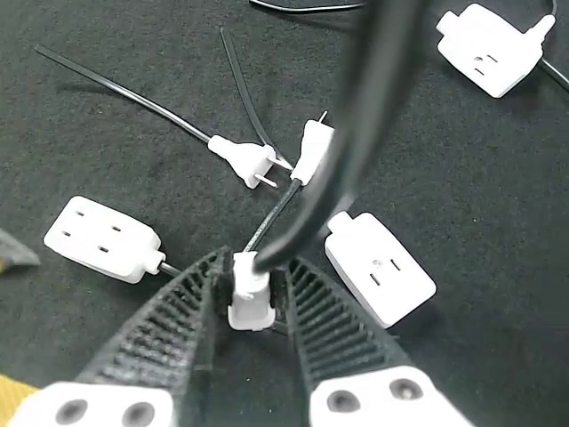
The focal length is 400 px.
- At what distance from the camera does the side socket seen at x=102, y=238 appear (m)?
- It's roughly 0.197 m from the lens.
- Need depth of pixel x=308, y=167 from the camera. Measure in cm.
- Around 21.4 cm.
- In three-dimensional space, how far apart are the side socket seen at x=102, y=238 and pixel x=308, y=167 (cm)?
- I get 10.9 cm.
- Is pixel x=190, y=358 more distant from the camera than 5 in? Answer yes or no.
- no
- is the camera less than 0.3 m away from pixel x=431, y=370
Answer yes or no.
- yes
